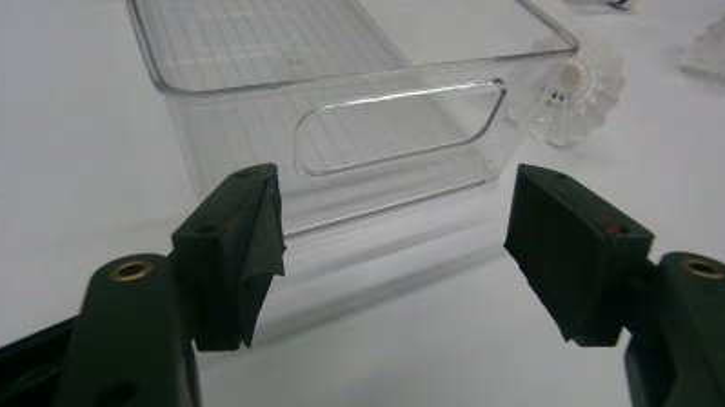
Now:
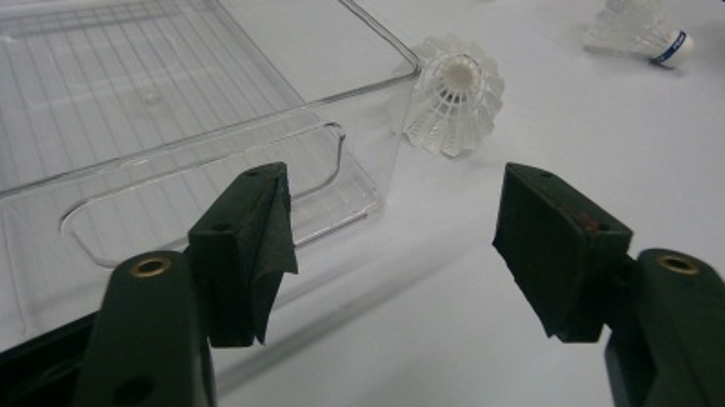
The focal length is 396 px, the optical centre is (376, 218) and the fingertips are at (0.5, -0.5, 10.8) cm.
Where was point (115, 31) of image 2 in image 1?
[246, 3]
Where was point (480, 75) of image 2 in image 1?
[589, 75]
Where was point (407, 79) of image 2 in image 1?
[566, 54]
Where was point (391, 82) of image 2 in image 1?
[552, 55]
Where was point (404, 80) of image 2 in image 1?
[562, 55]
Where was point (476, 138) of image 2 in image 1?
[583, 132]
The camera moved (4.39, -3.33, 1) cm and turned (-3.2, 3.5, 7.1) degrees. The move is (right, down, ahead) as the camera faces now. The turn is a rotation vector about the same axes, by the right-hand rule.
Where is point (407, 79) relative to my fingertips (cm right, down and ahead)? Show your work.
In image 1: (566, 54)
Lens distortion: small
With the camera's turn undone = (566, 54) rotated by (3.2, -3.5, -7.1) degrees = (519, 11)
Disparity in x = 519 - 407 = 112 px
Pixels from centre = 519 - 376 = 143 px
Depth = (focal length * move right - pixels from centre * move ahead) / disparity = (396 * 4.39 - 143 * 1) / 112 = (1738.44 - 143) / 112 = 1595.44 / 112 = 14.2 cm
Right of the camera = (x - centre x) * depth / focal length = (407 - 376) * 14.2 / 396 = 1.1 cm
Down from the camera = (y - centre y) * depth / focal length = (79 - 218) * 14.2 / 396 = -5.0 cm
From the fingertips = (right, down, depth) - fingertips = (1.1, -5.0, 14.2) - (0.5, -0.5, 10.8) = (0.6, -4.5, 3.4) cm
Between the fingers? no
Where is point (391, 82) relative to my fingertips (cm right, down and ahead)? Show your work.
In image 1: (552, 55)
Lens distortion: small
With the camera's turn undone = (552, 55) rotated by (3.2, -3.5, -7.1) degrees = (505, 13)
Disparity in x = 505 - 391 = 114 px
Pixels from centre = 505 - 376 = 129 px
Depth = (focal length * move right - pixels from centre * move ahead) / disparity = (396 * 4.39 - 129 * 1) / 114 = (1738.44 - 129) / 114 = 1609.44 / 114 = 14.1 cm
Right of the camera = (x - centre x) * depth / focal length = (391 - 376) * 14.1 / 396 = 0.5 cm
Down from the camera = (y - centre y) * depth / focal length = (82 - 218) * 14.1 / 396 = -4.8 cm
From the fingertips = (right, down, depth) - fingertips = (0.5, -4.8, 14.1) - (0.5, -0.5, 10.8) = (0.0, -4.3, 3.3) cm
Between the fingers? no
